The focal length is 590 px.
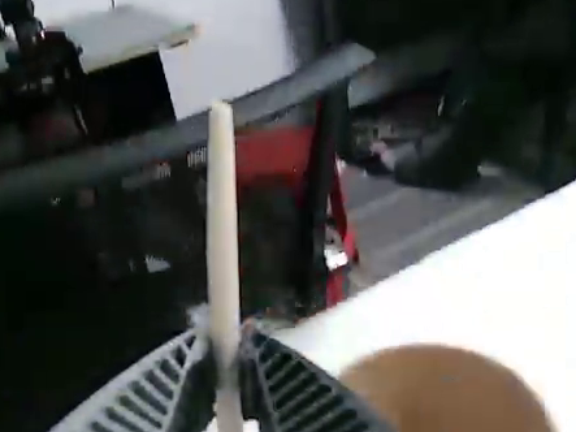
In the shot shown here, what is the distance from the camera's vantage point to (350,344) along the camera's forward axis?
18.33 inches

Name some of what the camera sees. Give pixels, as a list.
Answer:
- upright chopstick (222, 197)

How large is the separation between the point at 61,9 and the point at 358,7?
1.05 m

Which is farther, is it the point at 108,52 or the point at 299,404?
the point at 108,52

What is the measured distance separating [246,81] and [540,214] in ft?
5.88

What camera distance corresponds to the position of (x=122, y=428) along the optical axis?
92 millimetres

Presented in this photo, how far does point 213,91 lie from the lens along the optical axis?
2.19 m

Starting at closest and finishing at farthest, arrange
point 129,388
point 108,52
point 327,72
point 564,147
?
1. point 129,388
2. point 327,72
3. point 108,52
4. point 564,147

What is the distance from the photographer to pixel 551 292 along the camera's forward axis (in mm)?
486

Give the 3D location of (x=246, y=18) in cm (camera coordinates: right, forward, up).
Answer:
(-15.3, 215.4, 71.9)

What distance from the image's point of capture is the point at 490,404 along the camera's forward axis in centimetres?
21.1

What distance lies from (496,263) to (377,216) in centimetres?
146.8

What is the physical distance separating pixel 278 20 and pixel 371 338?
1950 millimetres

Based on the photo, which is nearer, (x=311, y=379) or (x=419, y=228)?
(x=311, y=379)

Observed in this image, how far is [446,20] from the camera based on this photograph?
97.11 inches

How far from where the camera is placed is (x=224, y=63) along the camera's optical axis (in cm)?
217.1

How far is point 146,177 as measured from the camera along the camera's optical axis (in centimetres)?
41.1

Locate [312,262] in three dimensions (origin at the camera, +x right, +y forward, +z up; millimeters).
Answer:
(28, 660, -52)
